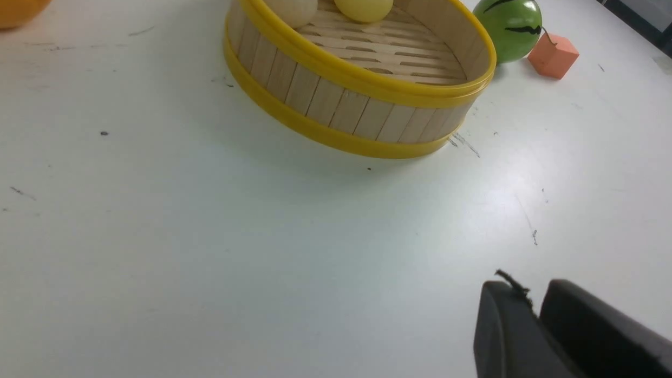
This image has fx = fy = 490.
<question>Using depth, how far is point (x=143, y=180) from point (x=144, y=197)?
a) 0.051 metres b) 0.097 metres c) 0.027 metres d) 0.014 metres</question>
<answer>d) 0.014 metres</answer>
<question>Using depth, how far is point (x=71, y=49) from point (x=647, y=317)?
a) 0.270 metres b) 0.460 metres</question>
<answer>b) 0.460 metres</answer>
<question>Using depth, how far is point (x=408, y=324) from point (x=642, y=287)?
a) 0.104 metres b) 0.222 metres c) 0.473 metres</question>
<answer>b) 0.222 metres</answer>
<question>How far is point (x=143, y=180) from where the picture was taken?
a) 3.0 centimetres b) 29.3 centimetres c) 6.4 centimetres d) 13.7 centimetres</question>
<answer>b) 29.3 centimetres</answer>
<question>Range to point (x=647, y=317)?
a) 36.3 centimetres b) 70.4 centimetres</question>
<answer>a) 36.3 centimetres</answer>
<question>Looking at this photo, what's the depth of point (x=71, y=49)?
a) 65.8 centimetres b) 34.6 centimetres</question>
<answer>b) 34.6 centimetres</answer>
